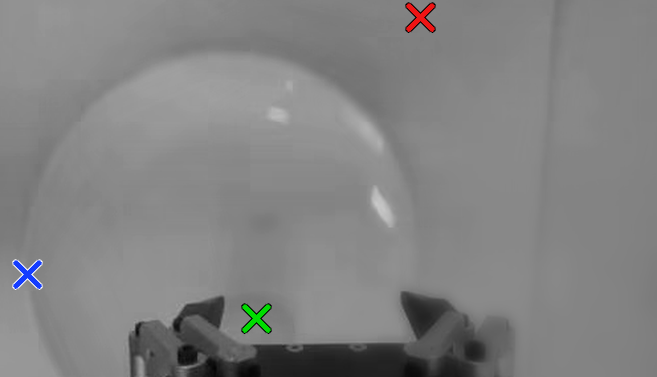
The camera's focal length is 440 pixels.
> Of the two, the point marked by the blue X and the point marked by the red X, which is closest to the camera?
the point marked by the blue X
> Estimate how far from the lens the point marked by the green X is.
35.9 cm
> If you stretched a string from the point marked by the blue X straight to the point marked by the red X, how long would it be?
40.6 cm
